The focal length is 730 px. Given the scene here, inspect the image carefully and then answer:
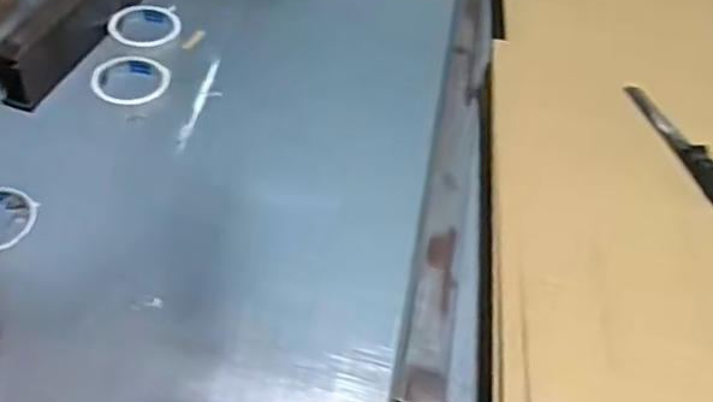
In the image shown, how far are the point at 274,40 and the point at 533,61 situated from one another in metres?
0.357

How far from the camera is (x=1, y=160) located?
821 millimetres

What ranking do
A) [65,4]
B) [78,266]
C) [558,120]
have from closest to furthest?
[78,266] → [558,120] → [65,4]

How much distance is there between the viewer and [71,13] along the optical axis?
89.8 cm

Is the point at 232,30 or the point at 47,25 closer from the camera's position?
the point at 47,25

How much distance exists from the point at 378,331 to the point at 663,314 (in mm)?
262

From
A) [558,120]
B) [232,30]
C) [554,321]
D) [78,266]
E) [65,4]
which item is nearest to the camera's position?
[554,321]

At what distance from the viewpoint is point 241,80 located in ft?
3.125

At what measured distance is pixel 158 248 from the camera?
75.4 centimetres

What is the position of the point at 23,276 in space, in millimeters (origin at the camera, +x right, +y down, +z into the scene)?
(-324, 73, 703)

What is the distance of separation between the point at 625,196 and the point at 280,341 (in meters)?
0.374

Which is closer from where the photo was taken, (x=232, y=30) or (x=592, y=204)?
(x=592, y=204)

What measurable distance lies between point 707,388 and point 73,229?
61.8 centimetres

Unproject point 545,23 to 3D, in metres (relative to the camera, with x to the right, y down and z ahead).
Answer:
(0.245, -0.231, 0.954)

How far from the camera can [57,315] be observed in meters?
0.668

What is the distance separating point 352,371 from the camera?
2.272 feet

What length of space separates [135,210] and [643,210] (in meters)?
0.528

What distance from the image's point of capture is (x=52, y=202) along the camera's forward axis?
778 millimetres

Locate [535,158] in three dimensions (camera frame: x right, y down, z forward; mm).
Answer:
(182, -44, 753)

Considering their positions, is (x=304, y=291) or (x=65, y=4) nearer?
(x=304, y=291)

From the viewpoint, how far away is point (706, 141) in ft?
2.760

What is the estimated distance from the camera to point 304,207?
824 mm

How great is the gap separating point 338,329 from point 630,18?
58.4cm
